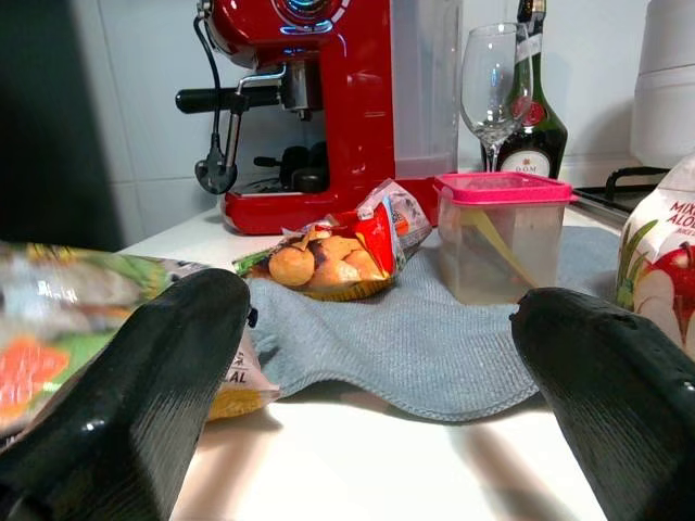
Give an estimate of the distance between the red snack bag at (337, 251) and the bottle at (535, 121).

14.5 in

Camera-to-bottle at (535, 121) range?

19.8 in

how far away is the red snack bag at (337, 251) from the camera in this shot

9.9 in

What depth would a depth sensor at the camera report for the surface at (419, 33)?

16.2 in

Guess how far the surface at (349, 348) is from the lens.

7.8 in

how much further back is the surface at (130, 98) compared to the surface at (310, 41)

9.5 in

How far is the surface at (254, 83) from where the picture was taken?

18.3 in

